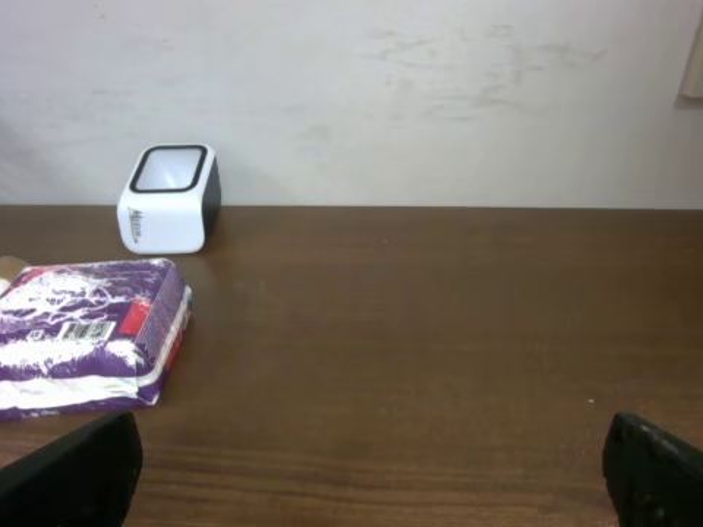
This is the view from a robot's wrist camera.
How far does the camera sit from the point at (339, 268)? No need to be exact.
~0.49 meters.
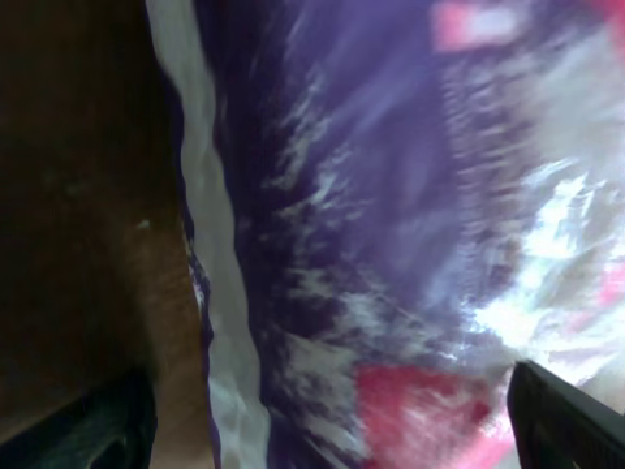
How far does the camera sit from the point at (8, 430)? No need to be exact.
~0.09 meters.
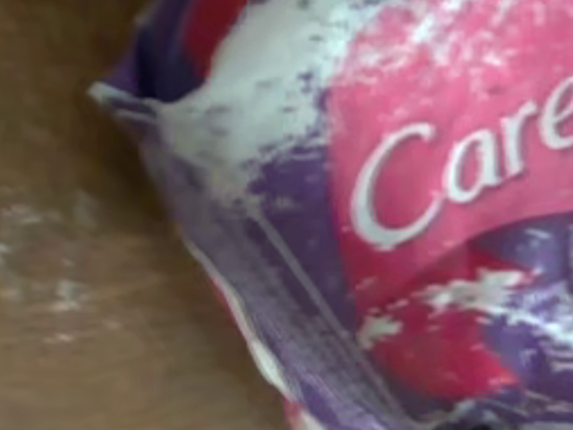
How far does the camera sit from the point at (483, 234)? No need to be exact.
~0.10 meters.
